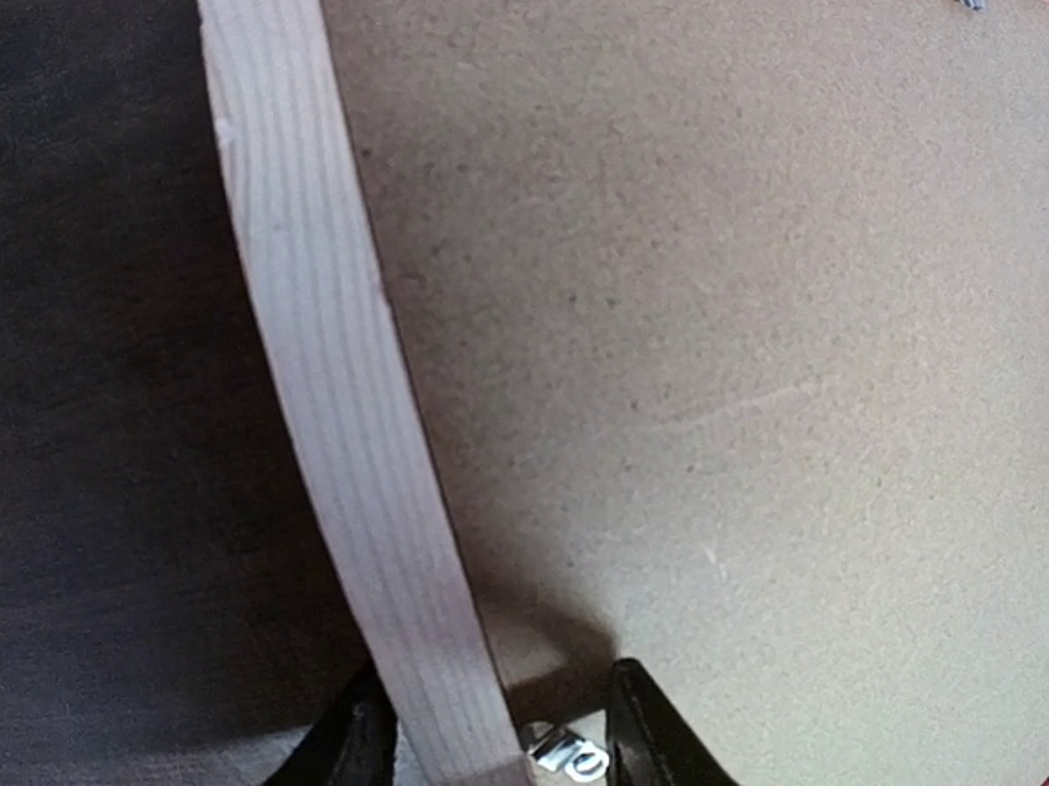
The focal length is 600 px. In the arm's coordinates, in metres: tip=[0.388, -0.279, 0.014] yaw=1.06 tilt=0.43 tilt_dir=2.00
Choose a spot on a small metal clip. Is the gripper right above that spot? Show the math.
Small metal clip: pixel (554, 749)
Where the gripper would land: (507, 689)
Error right in the image ≈ 0.013 m
Error up in the image ≈ -0.025 m
Image right, in the arm's axes = (cos(yaw), sin(yaw)) = (cos(1.06), sin(1.06)) = (0.489, 0.872)
Image up, in the arm's axes = (-sin(yaw), cos(yaw)) = (-0.872, 0.489)
Move = error right × image right + error up × image up = 0.013 × (0.489, 0.872) + (-0.025) × (-0.872, 0.489) = (0.028, -0.001) m
Goal = tip + move = (0.388, -0.279) + (0.028, -0.001) = (0.416, -0.280) m
Length of the move = √(0.028² + (-0.001)²) = 0.028 m
Lined up (within 0.02 m)? 0.028 ≥ 0.02, so no
